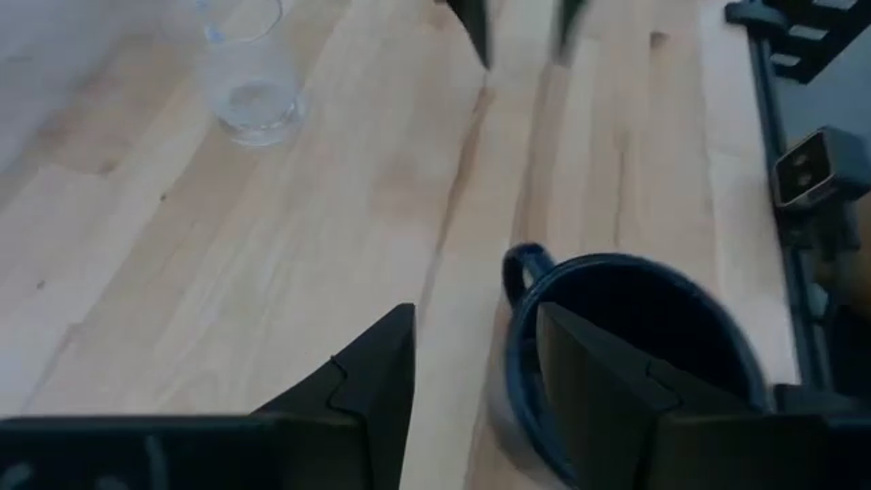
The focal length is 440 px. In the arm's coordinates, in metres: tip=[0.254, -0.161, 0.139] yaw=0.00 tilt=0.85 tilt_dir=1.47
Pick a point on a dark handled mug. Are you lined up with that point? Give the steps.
Dark handled mug: at (618, 290)
Spot straight below the gripper: (429, 414)
Error right in the picture: about 0.082 m
Error up in the picture: about 0.045 m
Picture right, in the arm's axes = (cos(yaw), sin(yaw)) = (cos(0.00), sin(0.00)) = (1.000, 0.000)
Picture up, in the arm's axes = (-sin(yaw), cos(yaw)) = (0.000, 1.000)
Move = error right * picture right + error up * picture up = 0.082 * (1.000, 0.000) + 0.045 * (0.000, 1.000) = (0.082, 0.045) m
New position = tip + move = (0.254, -0.161) + (0.082, 0.045) = (0.336, -0.116) m
Length of the move = sqrt(0.082^2 + 0.045^2) = 0.094 m
Lined up (within 0.02 m)? 0.094 >= 0.02, so no
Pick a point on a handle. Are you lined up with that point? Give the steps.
Handle: at (527, 257)
Spot straight below the gripper: (429, 414)
Error right in the picture: about 0.044 m
Error up in the picture: about 0.066 m
Picture right, in the arm's axes = (cos(yaw), sin(yaw)) = (cos(0.00), sin(0.00)) = (1.000, 0.000)
Picture up, in the arm's axes = (-sin(yaw), cos(yaw)) = (0.000, 1.000)
Move = error right * picture right + error up * picture up = 0.044 * (1.000, 0.000) + 0.066 * (0.000, 1.000) = (0.044, 0.066) m
New position = tip + move = (0.254, -0.161) + (0.044, 0.066) = (0.298, -0.095) m
Length of the move = sqrt(0.044^2 + 0.066^2) = 0.079 m
Lined up (within 0.02 m)? 0.079 >= 0.02, so no
